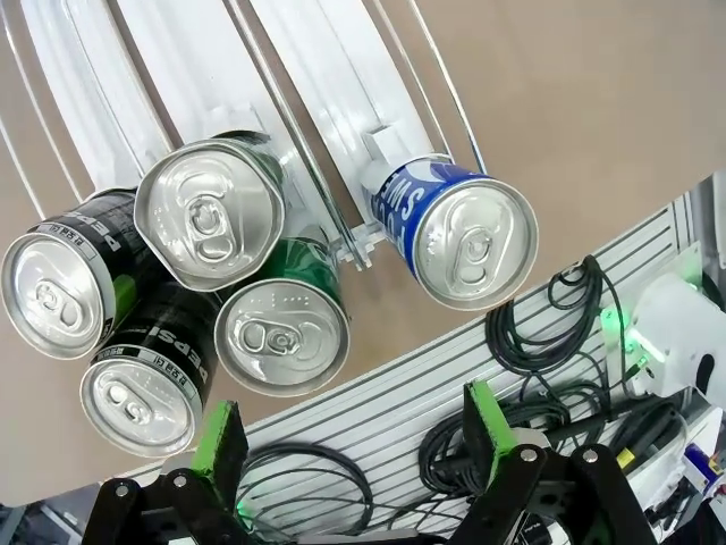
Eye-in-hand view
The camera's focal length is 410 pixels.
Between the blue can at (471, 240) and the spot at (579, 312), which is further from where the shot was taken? The spot at (579, 312) is the more distant one.
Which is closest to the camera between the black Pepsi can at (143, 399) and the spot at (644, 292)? The closer one is the black Pepsi can at (143, 399).
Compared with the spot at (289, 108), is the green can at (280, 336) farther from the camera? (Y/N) N
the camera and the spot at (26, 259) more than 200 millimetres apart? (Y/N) N
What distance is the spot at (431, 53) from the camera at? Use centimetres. It's 24.8 centimetres away.
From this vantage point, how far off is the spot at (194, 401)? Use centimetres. 15.3 centimetres from the camera.
